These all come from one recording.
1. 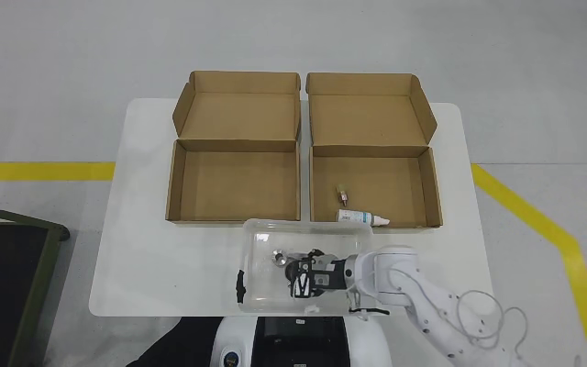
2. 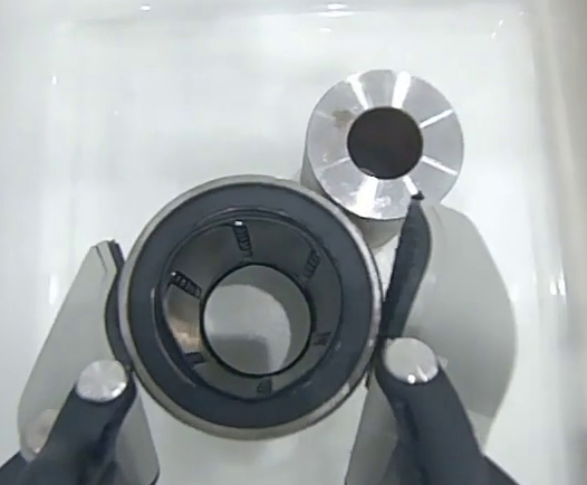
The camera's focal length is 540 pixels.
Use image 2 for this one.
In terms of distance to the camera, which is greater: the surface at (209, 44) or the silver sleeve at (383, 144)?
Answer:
The surface at (209, 44)
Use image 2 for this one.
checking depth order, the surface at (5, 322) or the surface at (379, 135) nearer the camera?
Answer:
The surface at (379, 135)
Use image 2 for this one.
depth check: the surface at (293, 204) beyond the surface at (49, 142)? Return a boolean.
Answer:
False
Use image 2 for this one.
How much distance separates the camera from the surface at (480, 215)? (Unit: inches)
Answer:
7.0 in
